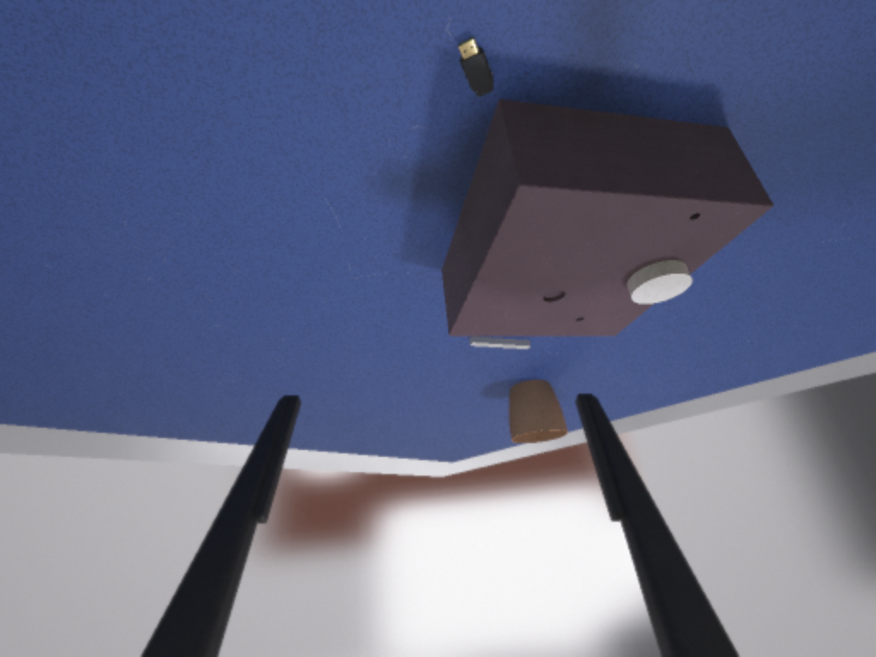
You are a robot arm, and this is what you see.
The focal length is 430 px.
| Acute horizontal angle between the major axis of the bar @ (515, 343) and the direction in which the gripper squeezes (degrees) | 19 |
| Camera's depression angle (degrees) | 27 |
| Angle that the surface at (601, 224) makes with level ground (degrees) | 0 |
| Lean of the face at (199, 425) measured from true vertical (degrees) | 90 |
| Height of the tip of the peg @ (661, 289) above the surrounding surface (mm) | 10 |
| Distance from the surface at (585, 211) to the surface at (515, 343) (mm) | 295 |
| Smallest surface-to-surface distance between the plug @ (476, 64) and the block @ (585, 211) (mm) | 9 |
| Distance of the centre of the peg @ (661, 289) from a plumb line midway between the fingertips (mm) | 196 |
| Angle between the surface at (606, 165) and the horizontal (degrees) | 90 |
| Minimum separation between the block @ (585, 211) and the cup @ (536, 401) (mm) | 267 |
